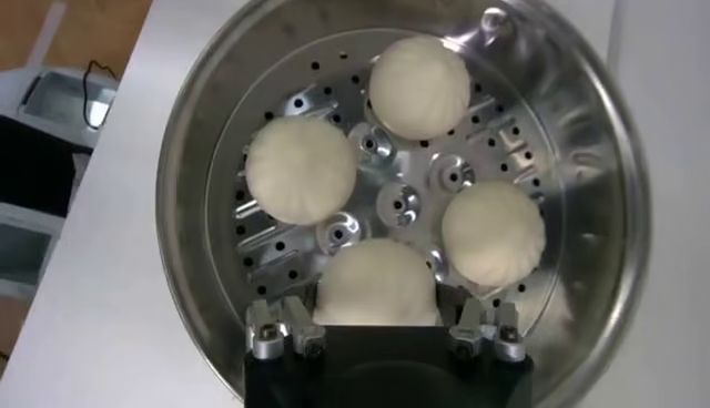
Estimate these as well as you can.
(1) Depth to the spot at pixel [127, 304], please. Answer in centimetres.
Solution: approx. 38.3 centimetres
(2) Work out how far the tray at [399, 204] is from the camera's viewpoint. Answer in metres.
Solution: approx. 0.283 metres
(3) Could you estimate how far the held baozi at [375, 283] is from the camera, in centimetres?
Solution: approx. 23.2 centimetres
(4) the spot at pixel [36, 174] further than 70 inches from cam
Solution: nope
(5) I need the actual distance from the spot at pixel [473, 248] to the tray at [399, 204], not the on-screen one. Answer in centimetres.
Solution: approx. 6.5 centimetres
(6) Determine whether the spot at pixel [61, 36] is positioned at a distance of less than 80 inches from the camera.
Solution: yep
